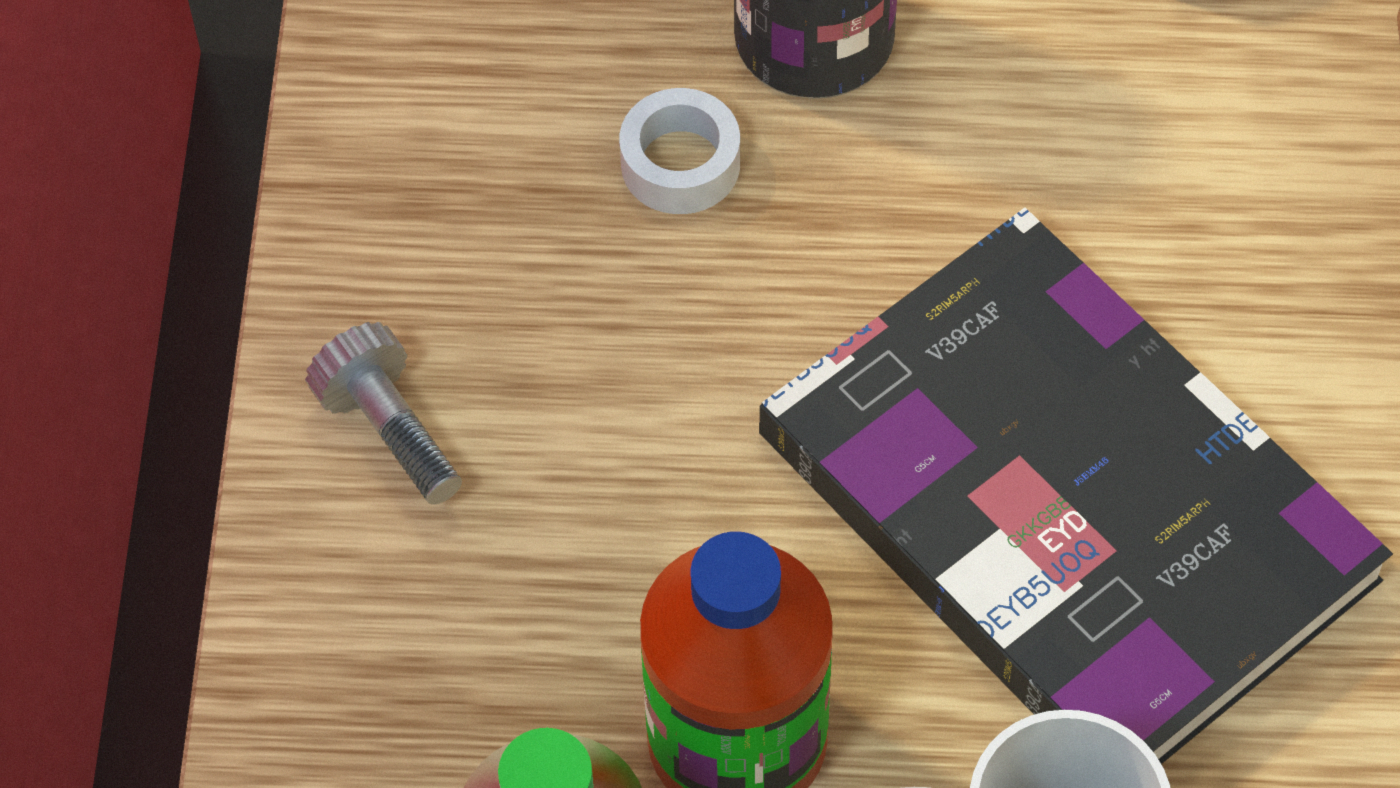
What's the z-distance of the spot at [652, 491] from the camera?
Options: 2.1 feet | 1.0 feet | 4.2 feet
4.2 feet
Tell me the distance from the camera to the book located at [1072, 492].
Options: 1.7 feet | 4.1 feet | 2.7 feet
4.1 feet
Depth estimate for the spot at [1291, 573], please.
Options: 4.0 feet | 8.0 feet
4.0 feet
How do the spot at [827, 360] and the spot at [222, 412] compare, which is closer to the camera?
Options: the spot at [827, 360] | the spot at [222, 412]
the spot at [827, 360]
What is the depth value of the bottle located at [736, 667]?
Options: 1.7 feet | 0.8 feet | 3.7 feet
3.7 feet
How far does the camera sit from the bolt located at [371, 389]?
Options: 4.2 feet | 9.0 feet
4.2 feet
